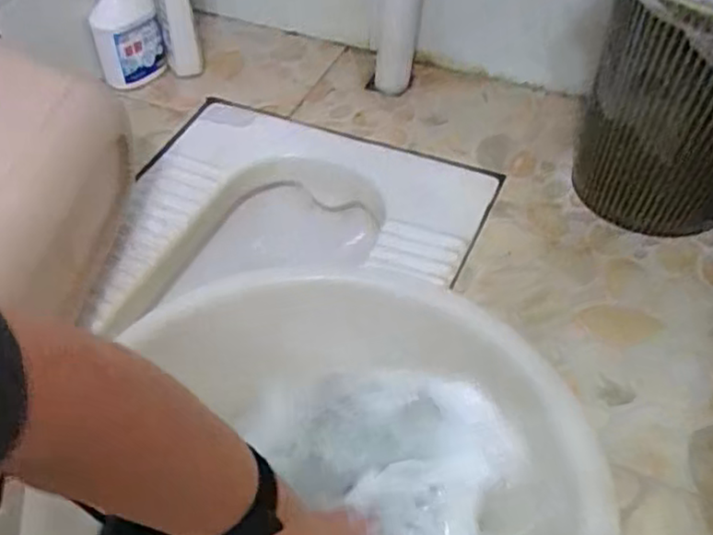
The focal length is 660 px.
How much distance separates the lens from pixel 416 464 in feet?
1.636

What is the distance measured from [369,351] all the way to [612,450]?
0.237m

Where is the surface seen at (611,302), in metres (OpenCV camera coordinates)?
(0.262, 0.041, 0.709)

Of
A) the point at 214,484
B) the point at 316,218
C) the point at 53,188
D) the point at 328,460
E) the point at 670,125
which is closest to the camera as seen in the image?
the point at 214,484

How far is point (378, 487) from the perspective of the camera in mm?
495

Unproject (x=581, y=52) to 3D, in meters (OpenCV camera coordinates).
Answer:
(0.289, -0.272, 0.943)

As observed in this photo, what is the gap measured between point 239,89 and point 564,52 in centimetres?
44.0

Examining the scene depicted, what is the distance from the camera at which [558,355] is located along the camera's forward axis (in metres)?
0.651

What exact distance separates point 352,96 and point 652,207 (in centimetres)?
41.5

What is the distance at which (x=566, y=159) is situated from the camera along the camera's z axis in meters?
0.864

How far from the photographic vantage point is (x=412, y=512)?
48.3cm

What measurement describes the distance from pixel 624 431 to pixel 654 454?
0.101 feet

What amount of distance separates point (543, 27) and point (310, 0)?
33.8 cm

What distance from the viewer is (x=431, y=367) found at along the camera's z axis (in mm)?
528

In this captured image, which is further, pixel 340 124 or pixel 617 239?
pixel 340 124

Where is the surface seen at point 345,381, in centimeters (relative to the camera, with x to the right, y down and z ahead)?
(-1.0, 9.7, 53.9)

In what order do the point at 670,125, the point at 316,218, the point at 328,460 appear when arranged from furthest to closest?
the point at 316,218, the point at 670,125, the point at 328,460

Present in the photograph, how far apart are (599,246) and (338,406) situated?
1.272 ft

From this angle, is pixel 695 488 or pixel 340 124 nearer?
pixel 695 488

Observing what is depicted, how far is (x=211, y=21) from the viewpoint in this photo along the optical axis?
1092mm

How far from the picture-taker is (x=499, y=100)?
94.4 cm

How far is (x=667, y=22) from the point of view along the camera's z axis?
627 millimetres

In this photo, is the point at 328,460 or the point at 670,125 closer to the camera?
the point at 328,460
